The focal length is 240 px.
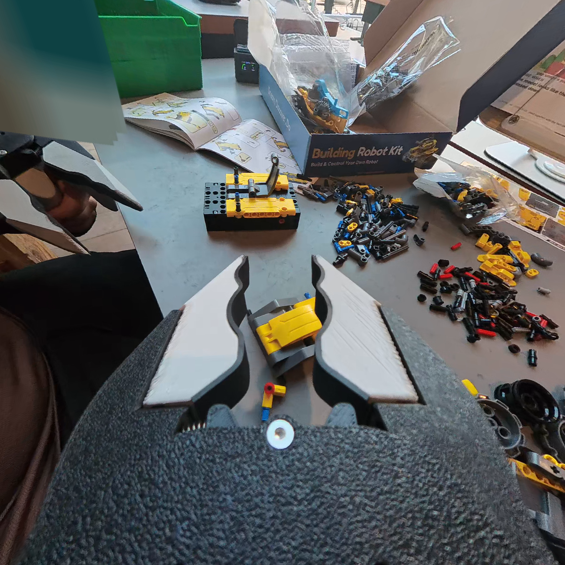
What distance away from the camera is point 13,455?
18.6cm

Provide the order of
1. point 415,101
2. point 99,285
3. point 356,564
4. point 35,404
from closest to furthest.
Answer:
point 356,564 < point 35,404 < point 99,285 < point 415,101

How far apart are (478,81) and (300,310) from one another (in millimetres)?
378

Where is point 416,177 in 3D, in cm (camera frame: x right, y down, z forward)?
(21.6, -16.9, 38.2)

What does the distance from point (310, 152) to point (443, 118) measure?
0.787 feet

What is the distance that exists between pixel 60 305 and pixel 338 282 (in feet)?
1.22

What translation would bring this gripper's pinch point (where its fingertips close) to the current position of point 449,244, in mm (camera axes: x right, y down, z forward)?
(211, -34, 145)

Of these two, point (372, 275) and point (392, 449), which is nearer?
point (392, 449)

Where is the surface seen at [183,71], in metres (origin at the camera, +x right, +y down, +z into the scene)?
(-0.188, -0.402, 0.452)

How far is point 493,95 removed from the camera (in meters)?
0.32

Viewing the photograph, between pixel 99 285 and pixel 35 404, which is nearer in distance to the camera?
pixel 35 404

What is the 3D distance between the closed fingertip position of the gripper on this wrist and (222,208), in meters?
0.14

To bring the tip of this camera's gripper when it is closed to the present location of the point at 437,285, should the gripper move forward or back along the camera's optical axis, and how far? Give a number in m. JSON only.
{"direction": "forward", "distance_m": 0.106}

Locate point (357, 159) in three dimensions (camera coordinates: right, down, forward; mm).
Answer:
(108, -177, 342)

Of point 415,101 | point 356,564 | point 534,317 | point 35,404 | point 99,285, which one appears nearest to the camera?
point 356,564

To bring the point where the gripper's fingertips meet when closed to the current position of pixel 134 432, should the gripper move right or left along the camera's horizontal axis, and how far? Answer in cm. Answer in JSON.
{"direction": "left", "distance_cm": 3.4}

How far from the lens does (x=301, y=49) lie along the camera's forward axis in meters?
0.37

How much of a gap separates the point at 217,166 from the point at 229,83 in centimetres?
33.1

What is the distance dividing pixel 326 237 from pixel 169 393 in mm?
248

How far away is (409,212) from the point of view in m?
0.32

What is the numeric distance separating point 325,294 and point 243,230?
0.641 ft

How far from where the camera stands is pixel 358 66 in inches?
20.24

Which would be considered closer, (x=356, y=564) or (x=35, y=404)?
(x=356, y=564)

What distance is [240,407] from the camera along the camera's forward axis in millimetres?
172

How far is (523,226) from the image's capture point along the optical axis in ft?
1.10

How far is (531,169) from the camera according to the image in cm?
43.3

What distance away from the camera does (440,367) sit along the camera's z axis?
71mm
